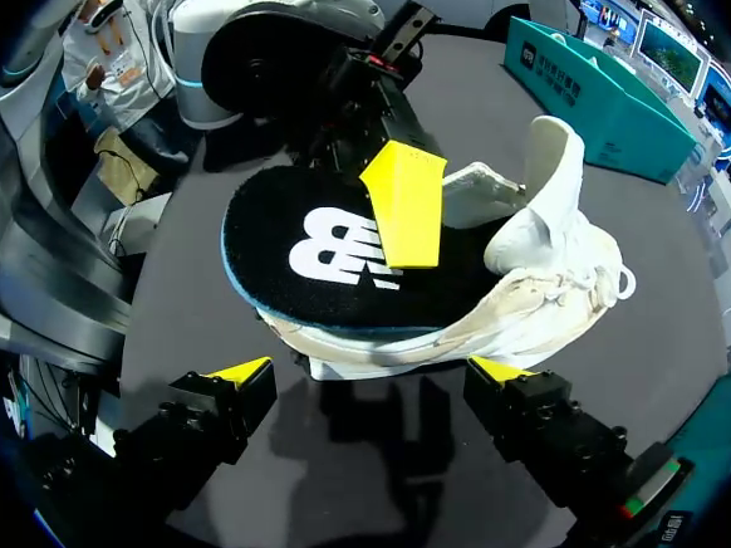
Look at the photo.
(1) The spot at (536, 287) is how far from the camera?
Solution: 3.9 inches.
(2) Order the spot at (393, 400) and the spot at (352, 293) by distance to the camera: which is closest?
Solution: The spot at (352, 293).
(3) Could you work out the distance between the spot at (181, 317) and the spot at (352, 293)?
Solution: 9.3 inches.
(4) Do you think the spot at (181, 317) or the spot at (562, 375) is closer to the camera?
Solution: The spot at (562, 375).
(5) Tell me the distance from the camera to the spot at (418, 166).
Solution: 3.2 inches.
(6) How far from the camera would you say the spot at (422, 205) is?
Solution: 3.3 inches.
